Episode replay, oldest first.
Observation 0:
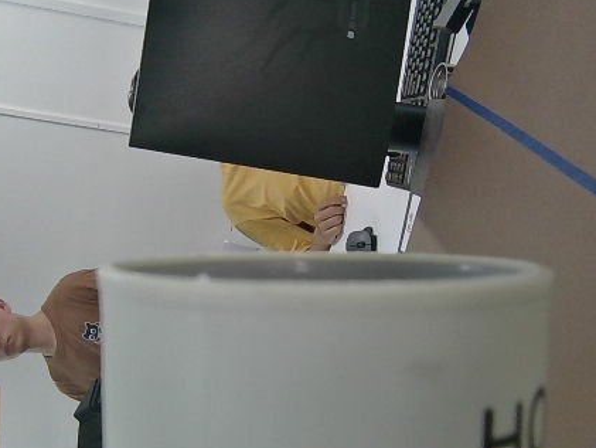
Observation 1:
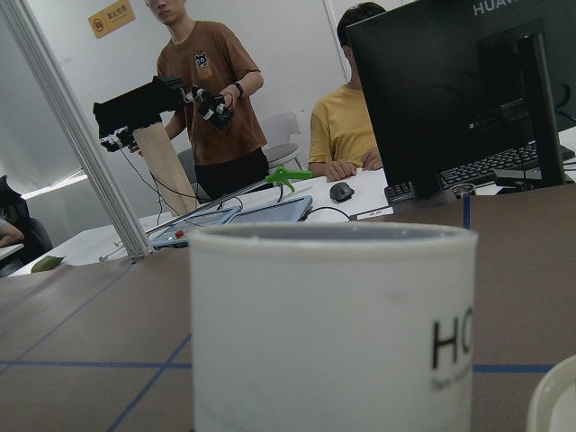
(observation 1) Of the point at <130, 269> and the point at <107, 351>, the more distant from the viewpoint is the point at <130, 269>.
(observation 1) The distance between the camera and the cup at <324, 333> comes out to 10.9 cm.
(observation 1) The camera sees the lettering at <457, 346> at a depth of 13.0 cm.
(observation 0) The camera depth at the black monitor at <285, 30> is 78.9 cm.
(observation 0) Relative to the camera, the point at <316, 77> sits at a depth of 80.2 cm.
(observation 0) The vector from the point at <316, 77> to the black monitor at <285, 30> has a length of 6.6 cm.
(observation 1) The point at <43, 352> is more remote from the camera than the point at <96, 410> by 22.6 cm.
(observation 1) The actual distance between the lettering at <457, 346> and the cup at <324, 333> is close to 4.9 cm.
